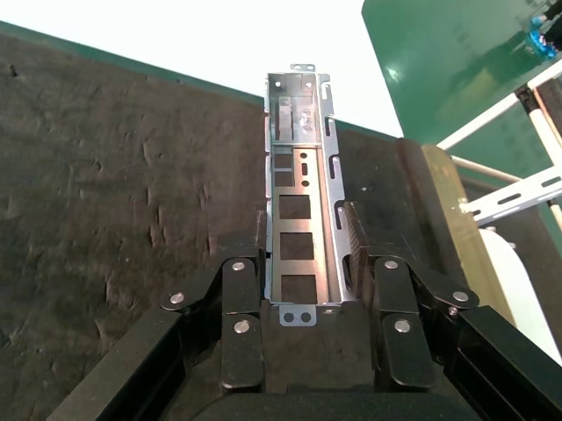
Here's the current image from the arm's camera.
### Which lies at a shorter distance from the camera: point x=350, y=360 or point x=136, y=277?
point x=136, y=277

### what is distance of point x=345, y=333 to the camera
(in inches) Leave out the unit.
8.4

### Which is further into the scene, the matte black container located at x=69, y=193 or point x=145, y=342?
matte black container located at x=69, y=193

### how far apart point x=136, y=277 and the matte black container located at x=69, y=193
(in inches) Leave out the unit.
1.9

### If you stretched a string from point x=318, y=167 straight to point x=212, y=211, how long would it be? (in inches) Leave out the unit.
2.4

